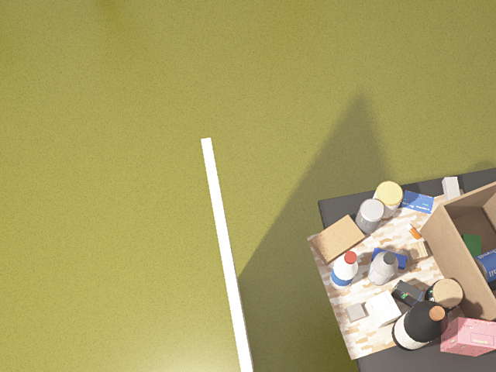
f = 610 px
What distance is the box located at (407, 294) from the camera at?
5.2ft
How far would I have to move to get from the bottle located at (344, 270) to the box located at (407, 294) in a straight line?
0.6ft
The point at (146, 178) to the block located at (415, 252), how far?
4.8ft
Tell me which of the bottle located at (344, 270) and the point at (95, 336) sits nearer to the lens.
the bottle located at (344, 270)
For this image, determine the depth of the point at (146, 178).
9.1ft
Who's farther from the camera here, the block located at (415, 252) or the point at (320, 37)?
the point at (320, 37)
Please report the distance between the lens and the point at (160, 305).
8.4ft
